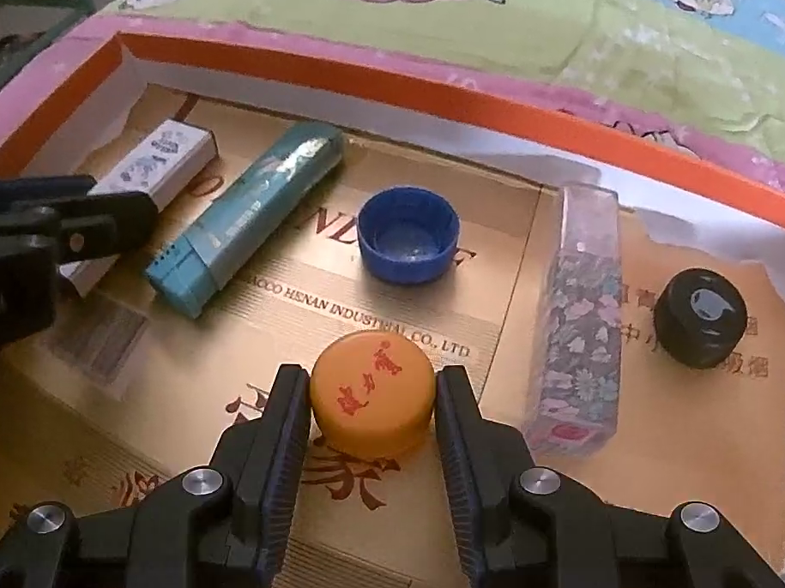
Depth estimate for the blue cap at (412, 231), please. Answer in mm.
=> 163 millimeters.
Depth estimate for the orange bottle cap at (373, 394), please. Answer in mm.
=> 115 millimeters.
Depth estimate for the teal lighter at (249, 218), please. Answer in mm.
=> 158 millimeters.
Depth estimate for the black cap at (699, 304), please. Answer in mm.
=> 134 millimeters.
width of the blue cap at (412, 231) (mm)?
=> 30 millimeters.
